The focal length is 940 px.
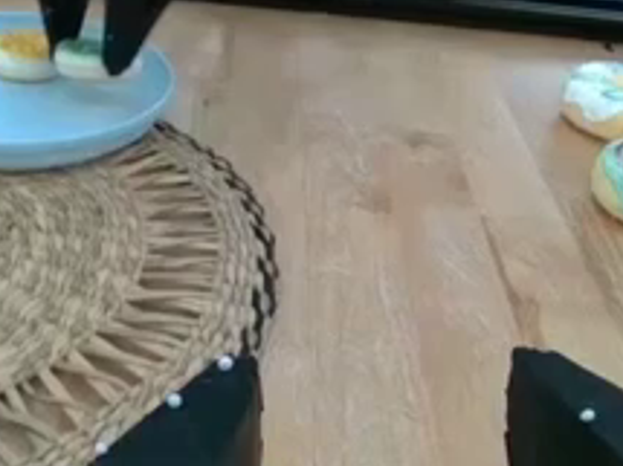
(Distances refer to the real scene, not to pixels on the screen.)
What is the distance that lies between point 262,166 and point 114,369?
0.189 metres

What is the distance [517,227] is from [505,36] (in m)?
0.296

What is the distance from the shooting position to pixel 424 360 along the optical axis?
39.3 centimetres

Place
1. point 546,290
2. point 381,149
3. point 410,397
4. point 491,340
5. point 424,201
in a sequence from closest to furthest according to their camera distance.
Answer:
point 410,397
point 491,340
point 546,290
point 424,201
point 381,149

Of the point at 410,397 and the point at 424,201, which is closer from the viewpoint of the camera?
the point at 410,397

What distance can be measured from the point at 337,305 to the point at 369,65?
0.285 metres

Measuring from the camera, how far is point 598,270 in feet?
1.529

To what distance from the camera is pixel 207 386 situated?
95 mm

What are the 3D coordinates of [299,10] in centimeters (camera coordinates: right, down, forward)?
(-1.0, -17.7, 74.3)

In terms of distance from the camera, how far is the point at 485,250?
0.470 m

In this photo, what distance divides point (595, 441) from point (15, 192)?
41.2cm

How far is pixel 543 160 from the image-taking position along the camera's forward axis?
1.848 feet

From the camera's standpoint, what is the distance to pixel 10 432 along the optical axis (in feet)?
1.061

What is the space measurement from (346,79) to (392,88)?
0.105 feet

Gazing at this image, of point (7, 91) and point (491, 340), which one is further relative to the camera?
point (7, 91)

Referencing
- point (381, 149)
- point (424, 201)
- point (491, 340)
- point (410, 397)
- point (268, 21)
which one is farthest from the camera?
point (268, 21)

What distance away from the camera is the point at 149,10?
503 millimetres

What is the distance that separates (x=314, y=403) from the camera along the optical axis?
1.191 ft

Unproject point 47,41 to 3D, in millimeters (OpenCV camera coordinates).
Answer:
(-153, -111, 538)

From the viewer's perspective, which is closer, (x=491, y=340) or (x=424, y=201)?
(x=491, y=340)

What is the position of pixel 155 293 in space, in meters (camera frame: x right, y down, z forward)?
(-0.067, 0.026, 0.400)

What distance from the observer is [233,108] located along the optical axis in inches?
22.64

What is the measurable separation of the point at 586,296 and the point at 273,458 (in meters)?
0.187
